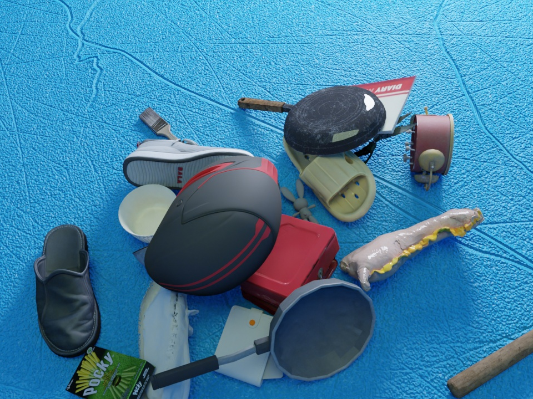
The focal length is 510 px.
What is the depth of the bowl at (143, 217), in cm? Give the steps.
Edge pixels: (160, 184), (130, 234)
Physical size across the view ≈ 11.2 cm
Size in pixels = sqrt((160 - 130)^2 + (234 - 184)^2) = 58 px
Distance = focal length * physical size / size in pixels = 510 * 11.2 / 58 = 98.5 cm
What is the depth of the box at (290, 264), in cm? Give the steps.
Edge pixels: (320, 224), (268, 312)
Physical size across the view ≈ 17.6 cm
Size in pixels = sqrt((320 - 268)^2 + (312 - 224)^2) = 102 px
Distance = focal length * physical size / size in pixels = 510 * 17.6 / 102 = 88.0 cm
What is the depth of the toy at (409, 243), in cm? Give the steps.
Edge pixels: (356, 278), (478, 208)
Physical size across the view ≈ 23.9 cm
Size in pixels = sqrt((478 - 356)^2 + (278 - 208)^2) = 141 px
Distance = focal length * physical size / size in pixels = 510 * 23.9 / 141 = 86.4 cm
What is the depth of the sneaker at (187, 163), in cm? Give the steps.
Edge pixels: (127, 156), (252, 155)
Physical size across the view ≈ 25.5 cm
Size in pixels = sqrt((252 - 127)^2 + (156 - 155)^2) = 125 px
Distance = focal length * physical size / size in pixels = 510 * 25.5 / 125 = 104.0 cm
